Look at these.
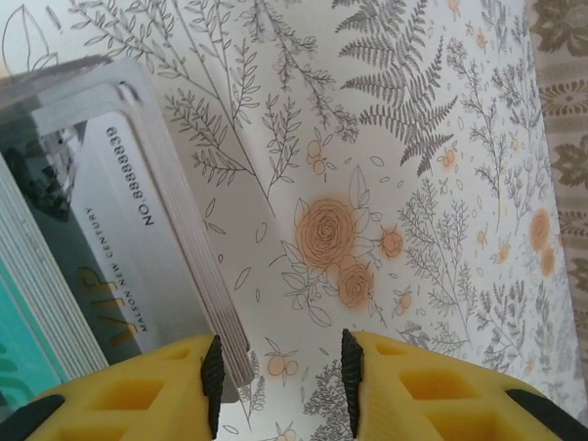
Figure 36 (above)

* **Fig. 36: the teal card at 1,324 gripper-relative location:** Left by 6.7 centimetres, up by 0.8 centimetres and forward by 0.1 centimetres
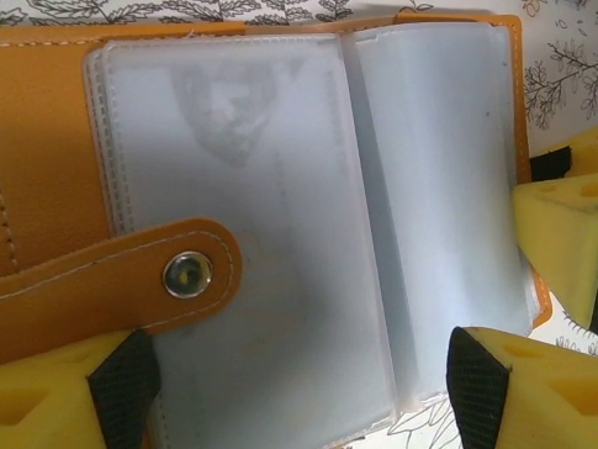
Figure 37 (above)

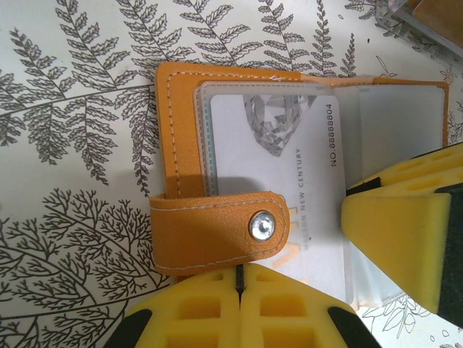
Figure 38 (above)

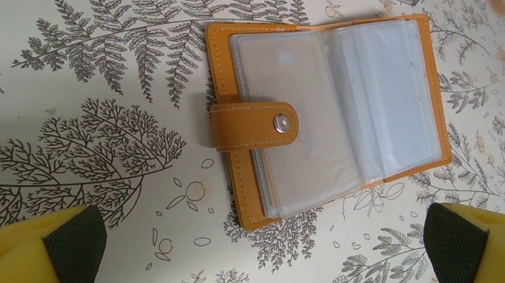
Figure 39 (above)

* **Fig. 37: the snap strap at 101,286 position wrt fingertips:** Left by 3.5 centimetres, up by 1.7 centimetres and back by 0.2 centimetres
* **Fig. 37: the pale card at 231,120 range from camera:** 10.2 centimetres
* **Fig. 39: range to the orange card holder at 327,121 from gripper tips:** 10.2 centimetres
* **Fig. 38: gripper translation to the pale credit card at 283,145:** Right by 1.6 centimetres, up by 3.6 centimetres and forward by 2.9 centimetres
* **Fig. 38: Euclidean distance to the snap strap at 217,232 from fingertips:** 2.2 centimetres
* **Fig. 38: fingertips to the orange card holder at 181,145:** Left by 1.9 centimetres, up by 4.1 centimetres and forward by 1.6 centimetres
